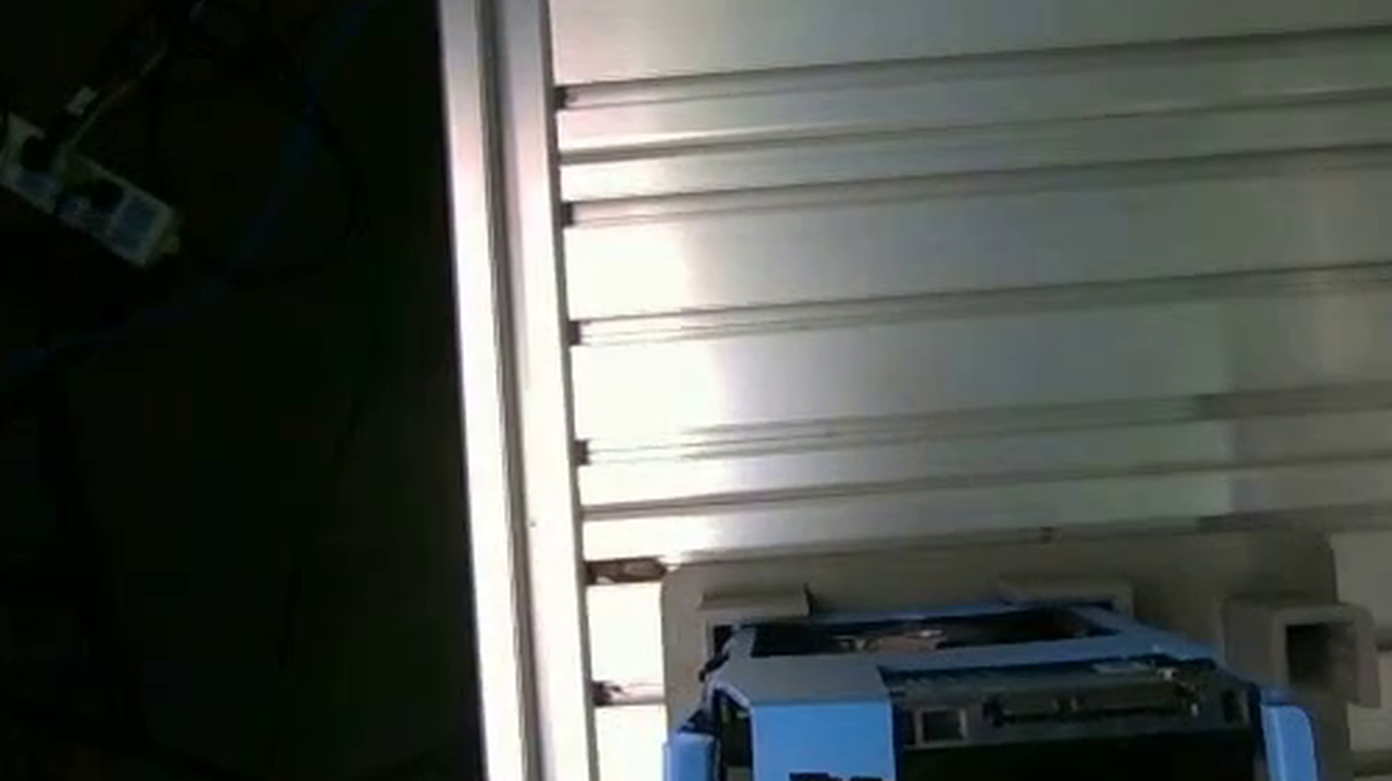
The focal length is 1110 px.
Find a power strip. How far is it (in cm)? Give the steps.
Position in the image: (71, 182)
Opposite edges: (61, 221), (96, 161)
Size in the image = sqrt((96 - 61)^2 + (221 - 161)^2) = 69 px
Actual size ≈ 7.6 cm
Distance = focal length * actual size / size in the image = 1110 * 7.6 / 69 = 122.3 cm
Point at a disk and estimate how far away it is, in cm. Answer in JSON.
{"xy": [994, 707], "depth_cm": 20.7}
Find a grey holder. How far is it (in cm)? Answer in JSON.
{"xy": [1312, 645], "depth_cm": 32.9}
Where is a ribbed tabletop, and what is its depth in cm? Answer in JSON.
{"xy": [994, 90], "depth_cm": 36.8}
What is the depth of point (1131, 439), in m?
0.362
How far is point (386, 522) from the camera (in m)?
1.190
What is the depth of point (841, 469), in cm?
36.3
